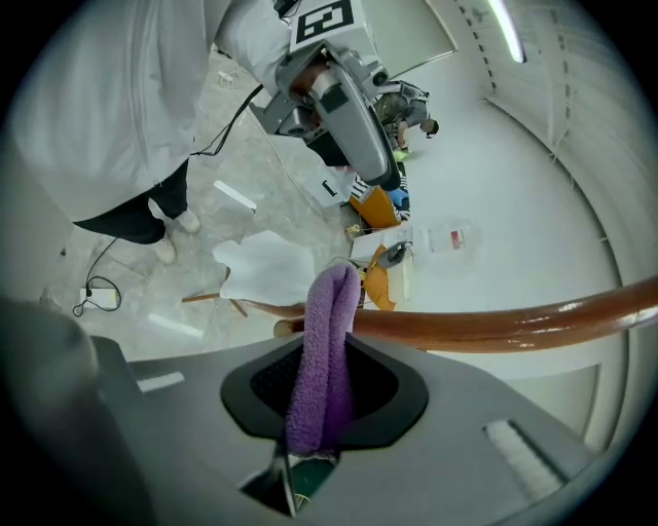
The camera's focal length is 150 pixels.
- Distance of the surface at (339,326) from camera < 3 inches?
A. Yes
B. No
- B
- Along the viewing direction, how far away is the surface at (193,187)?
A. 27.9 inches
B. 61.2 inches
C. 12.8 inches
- A
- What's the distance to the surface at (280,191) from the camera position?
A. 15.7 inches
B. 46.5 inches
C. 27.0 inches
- B
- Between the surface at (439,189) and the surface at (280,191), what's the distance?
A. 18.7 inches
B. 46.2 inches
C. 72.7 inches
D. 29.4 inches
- C
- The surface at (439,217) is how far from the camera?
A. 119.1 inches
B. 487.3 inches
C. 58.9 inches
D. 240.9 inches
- C
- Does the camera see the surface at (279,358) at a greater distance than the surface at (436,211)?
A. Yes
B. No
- B
